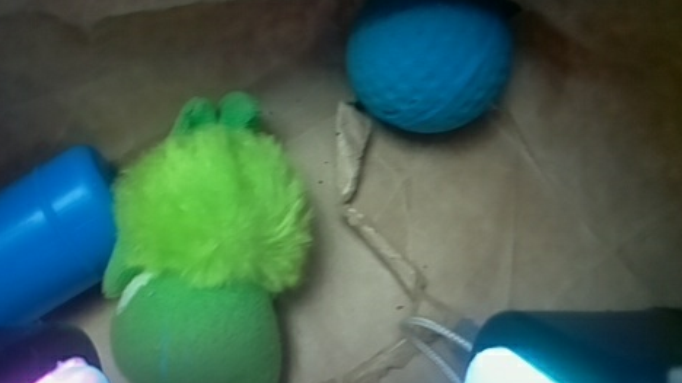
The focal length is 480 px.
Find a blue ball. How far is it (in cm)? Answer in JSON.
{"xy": [430, 45], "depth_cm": 10.6}
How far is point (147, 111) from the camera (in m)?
0.133
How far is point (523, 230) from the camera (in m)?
0.123
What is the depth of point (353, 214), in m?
0.127
